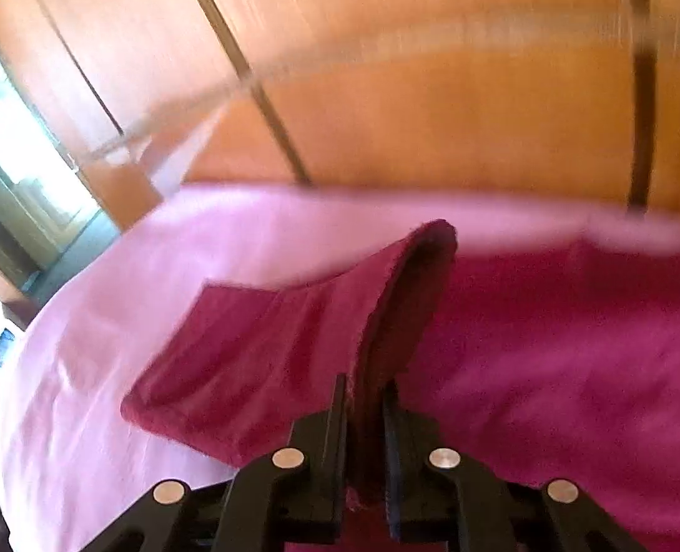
camera distance: the point at (x=294, y=157) less than the point at (x=488, y=13)?
Answer: no
What is the distance between the camera and the point at (x=621, y=144), in cm? Leave out the unit.
Answer: 24.5
Who is nearer to the camera, the point at (x=513, y=450) or the point at (x=567, y=152)?
Answer: point at (x=513, y=450)
how far away is the point at (x=123, y=59) from the camera in this shot
Use cm. Leave out the unit.
Answer: 45.0
Distance of the point at (x=98, y=508) from the lens, in cm? Leave out the unit.
Answer: 23.9
Quick check: how far is the point at (x=567, y=152) from the point at (x=123, y=59), in cm? Leave out the unit.
Answer: 59.2
